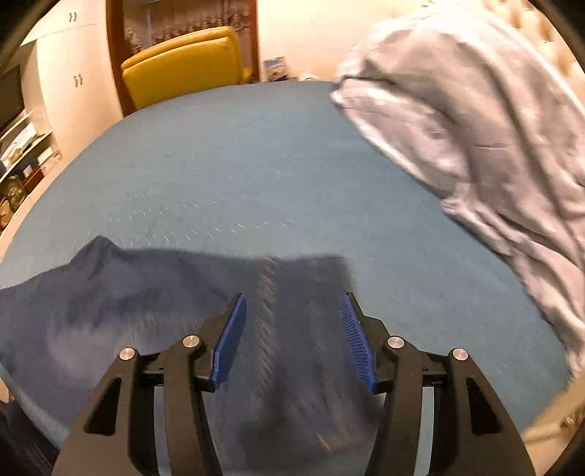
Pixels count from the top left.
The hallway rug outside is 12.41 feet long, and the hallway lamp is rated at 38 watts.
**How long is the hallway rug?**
12.41 feet

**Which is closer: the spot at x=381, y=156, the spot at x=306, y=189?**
spot at x=306, y=189

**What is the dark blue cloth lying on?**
The dark blue cloth is lying on the bed.

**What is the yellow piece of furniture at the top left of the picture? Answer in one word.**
Chair

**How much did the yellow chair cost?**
Can't tell from the photo.

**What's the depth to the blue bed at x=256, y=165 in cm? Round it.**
41

